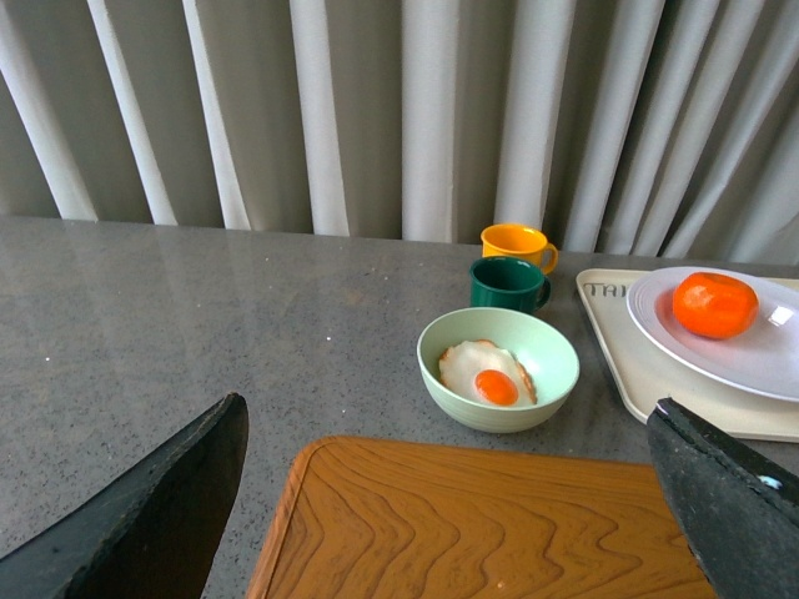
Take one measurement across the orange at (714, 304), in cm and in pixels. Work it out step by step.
True size ≈ 6.3 cm
Edges: (708, 337), (721, 275)
Size in the image = √((721 − 708)² + (337 − 275)²) = 63 px
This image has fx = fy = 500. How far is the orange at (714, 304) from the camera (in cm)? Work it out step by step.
Distance from the camera = focal length × true size / size in the image = 500 × 6.3 / 63 = 50.0 cm
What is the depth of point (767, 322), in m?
0.535
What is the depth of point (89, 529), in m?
0.063
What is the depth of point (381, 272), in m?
0.626
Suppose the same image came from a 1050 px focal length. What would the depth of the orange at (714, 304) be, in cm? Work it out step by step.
Distance from the camera = focal length × true size / size in the image = 1050 × 6.3 / 63 = 105.0 cm
